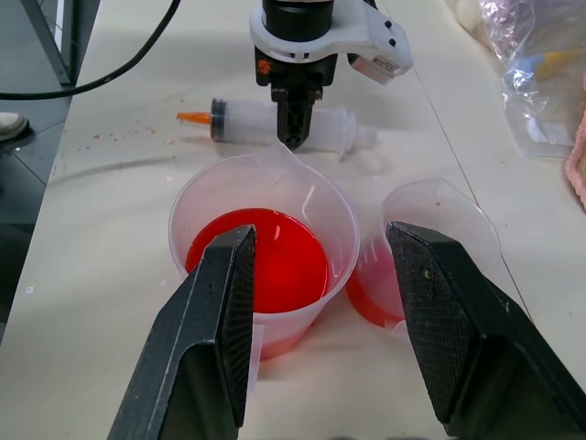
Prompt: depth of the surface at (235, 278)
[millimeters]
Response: 71

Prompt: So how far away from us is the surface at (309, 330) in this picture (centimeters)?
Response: 25.2

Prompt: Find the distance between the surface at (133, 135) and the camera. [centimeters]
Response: 32.1

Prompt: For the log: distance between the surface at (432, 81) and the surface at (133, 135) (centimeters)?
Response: 35.0

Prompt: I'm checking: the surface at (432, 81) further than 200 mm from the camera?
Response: yes

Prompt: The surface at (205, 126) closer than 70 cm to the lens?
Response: yes

